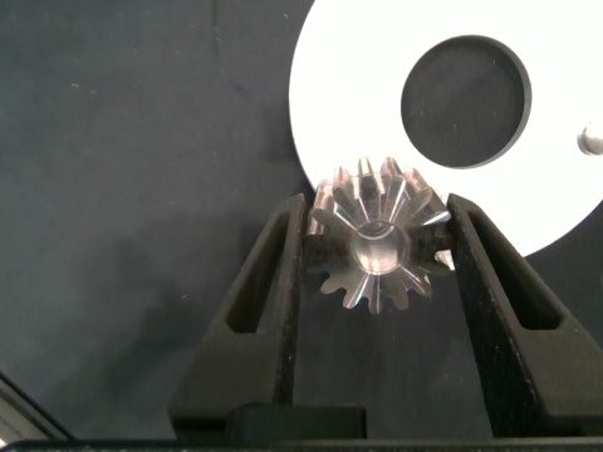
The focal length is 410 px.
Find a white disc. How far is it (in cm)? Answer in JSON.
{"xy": [575, 42], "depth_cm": 15.1}
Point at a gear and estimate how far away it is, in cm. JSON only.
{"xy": [374, 207], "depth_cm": 11.1}
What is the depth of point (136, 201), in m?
0.182
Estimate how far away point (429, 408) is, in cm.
20.2
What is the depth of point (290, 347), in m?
0.083
